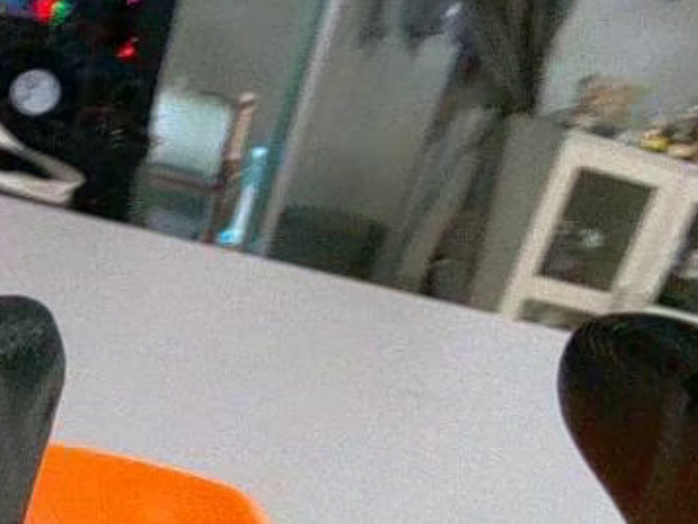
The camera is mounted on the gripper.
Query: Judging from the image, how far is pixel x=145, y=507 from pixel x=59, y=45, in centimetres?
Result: Approx. 76.8 centimetres
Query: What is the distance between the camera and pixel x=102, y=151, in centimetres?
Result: Approx. 91.4 centimetres
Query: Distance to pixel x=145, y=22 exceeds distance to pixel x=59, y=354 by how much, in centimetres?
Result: Approx. 91.4 centimetres
